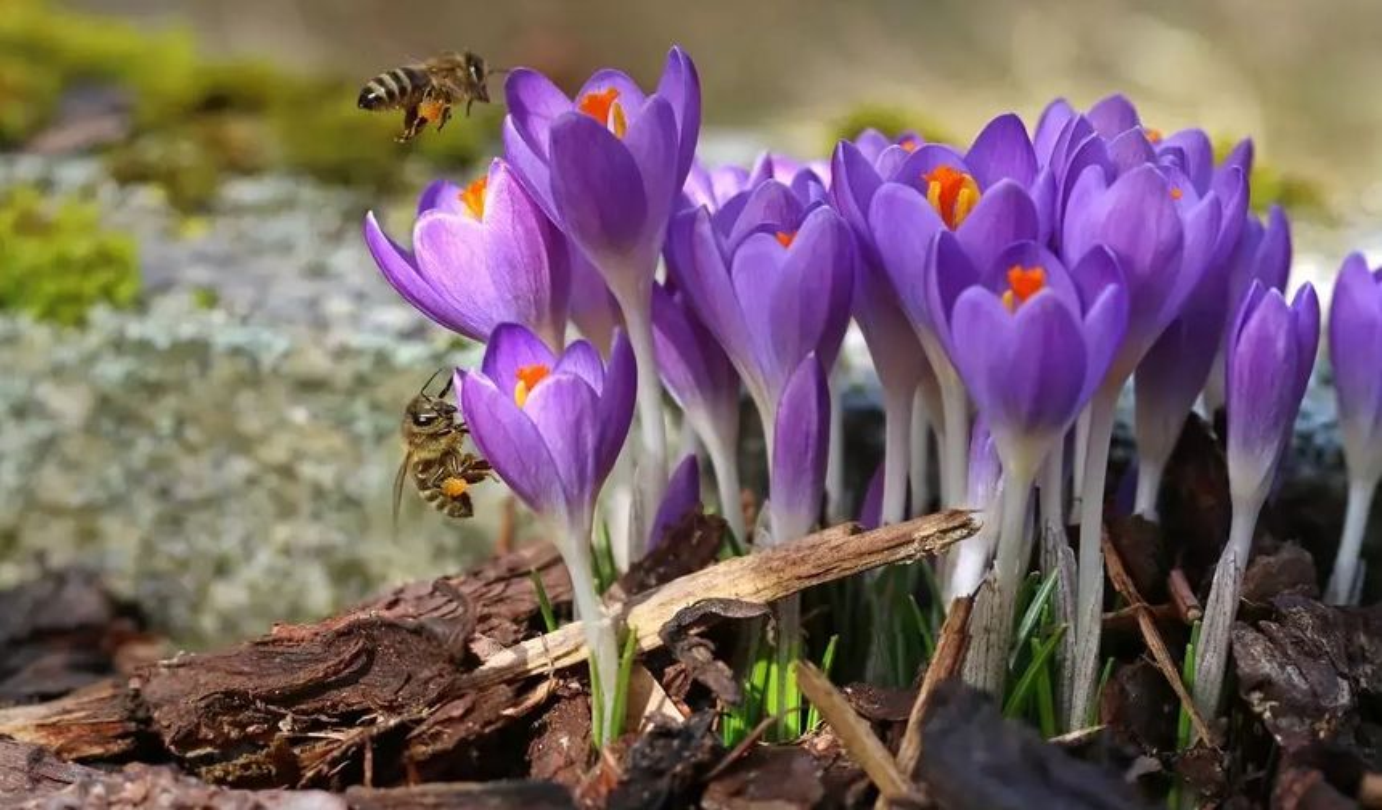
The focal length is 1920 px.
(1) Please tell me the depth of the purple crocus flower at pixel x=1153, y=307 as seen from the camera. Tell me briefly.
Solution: Somewhere near 8.6 in.
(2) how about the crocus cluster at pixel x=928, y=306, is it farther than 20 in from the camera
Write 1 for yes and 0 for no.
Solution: 0
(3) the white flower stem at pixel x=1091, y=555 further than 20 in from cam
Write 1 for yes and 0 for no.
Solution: 0
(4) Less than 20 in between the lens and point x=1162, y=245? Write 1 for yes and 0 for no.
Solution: 1
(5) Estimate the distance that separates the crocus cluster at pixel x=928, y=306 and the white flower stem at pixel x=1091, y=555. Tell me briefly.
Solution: That's roughly 1.5 in.
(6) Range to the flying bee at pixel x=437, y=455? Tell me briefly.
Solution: The camera is 9.5 in from the flying bee at pixel x=437, y=455.
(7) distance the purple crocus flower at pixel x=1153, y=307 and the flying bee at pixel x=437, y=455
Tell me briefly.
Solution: That's roughly 3.5 in.
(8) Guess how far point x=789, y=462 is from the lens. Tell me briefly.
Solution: Looks like 9.2 in.
